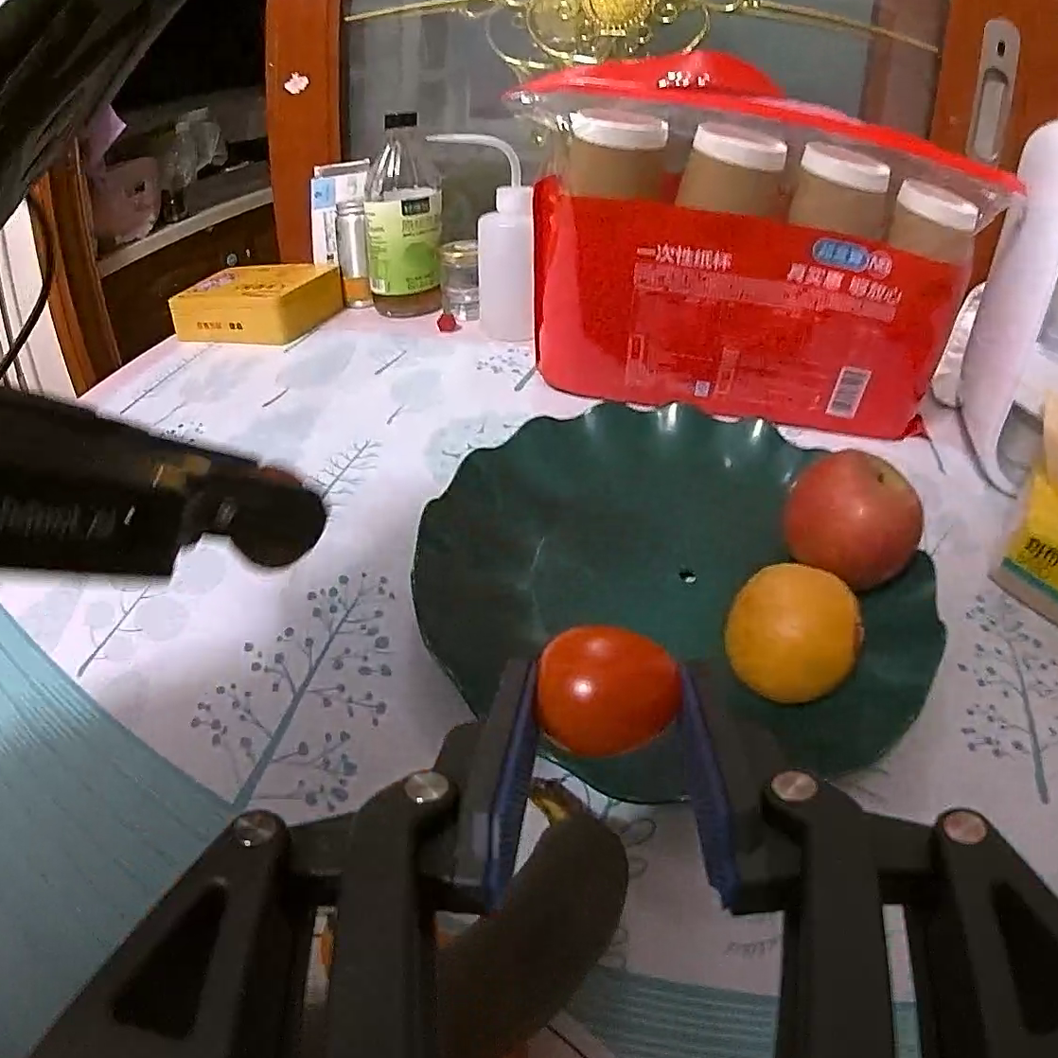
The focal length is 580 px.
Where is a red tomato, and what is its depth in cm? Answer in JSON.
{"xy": [608, 689], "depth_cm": 10.6}
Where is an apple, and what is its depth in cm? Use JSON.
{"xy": [854, 519], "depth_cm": 23.6}
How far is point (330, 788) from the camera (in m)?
0.180
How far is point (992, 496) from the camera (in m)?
0.352
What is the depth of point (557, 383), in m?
0.398
